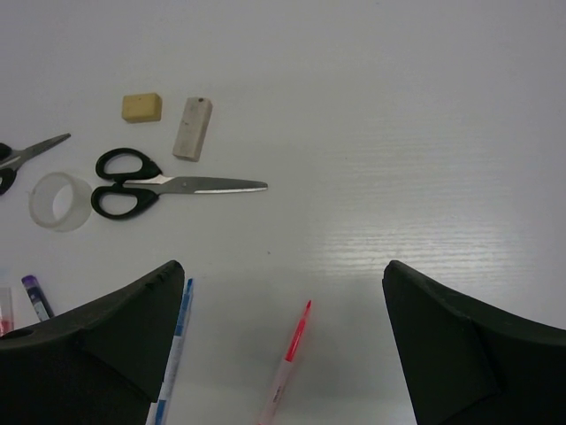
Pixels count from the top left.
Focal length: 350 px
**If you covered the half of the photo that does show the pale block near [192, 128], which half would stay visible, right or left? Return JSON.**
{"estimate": "right"}

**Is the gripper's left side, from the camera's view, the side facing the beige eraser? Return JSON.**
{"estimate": "yes"}

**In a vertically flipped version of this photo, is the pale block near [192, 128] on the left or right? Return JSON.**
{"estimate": "left"}

